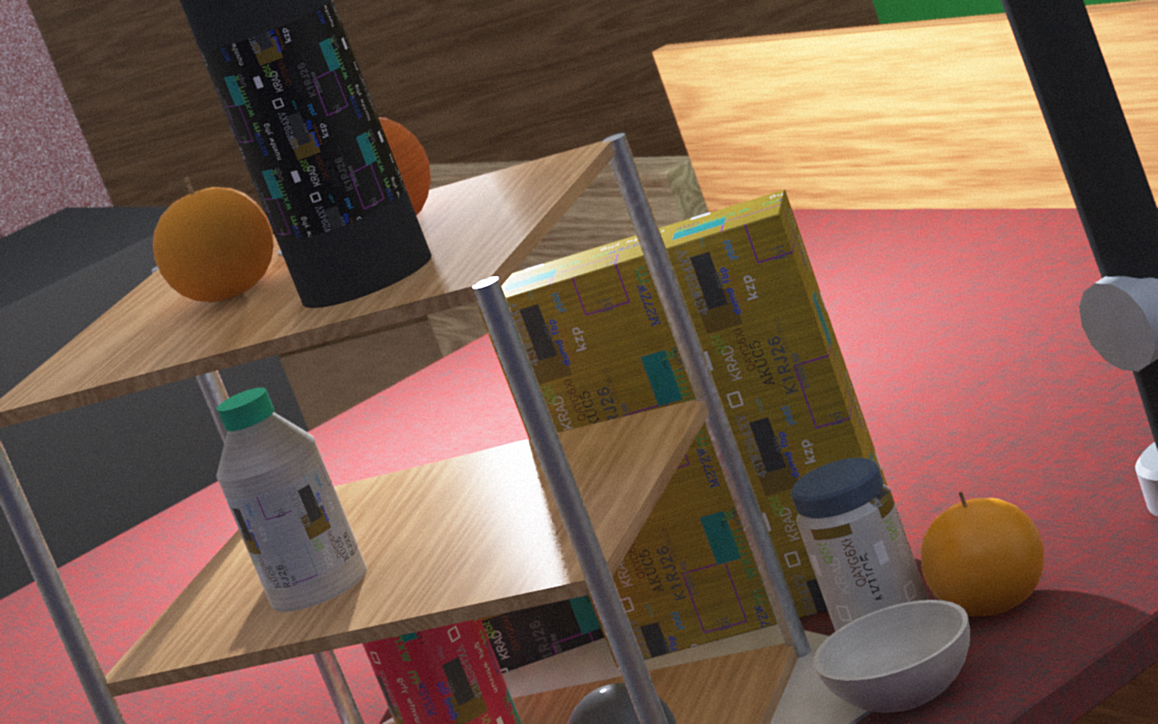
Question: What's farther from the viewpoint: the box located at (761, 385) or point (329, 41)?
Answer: The box located at (761, 385).

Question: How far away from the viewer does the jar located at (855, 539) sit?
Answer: Approximately 1.62 m.

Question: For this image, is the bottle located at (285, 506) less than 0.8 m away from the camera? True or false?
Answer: False.

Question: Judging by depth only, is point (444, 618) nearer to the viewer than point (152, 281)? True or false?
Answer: True.

